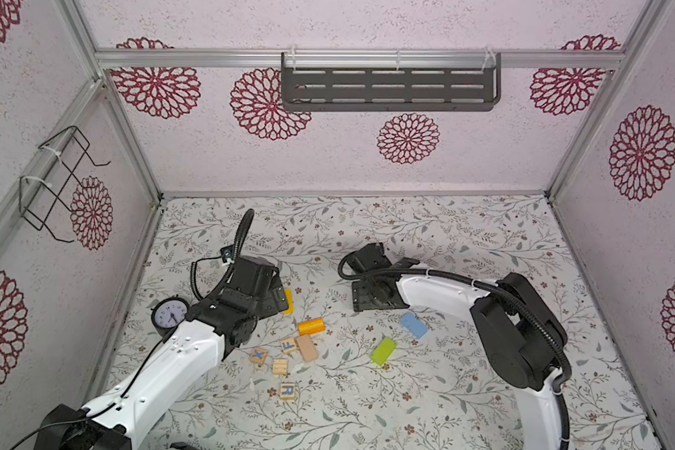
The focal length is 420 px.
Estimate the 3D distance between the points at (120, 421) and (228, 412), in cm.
44.9
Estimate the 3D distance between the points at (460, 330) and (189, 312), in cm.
62.4
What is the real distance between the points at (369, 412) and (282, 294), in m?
0.304
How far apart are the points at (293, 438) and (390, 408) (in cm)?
19.9
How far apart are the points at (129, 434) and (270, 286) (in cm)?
30.9
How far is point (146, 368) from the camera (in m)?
0.499
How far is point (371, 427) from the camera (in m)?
0.830
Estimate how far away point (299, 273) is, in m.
1.067
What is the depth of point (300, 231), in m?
1.158
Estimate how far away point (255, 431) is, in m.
0.826
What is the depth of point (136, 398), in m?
0.460
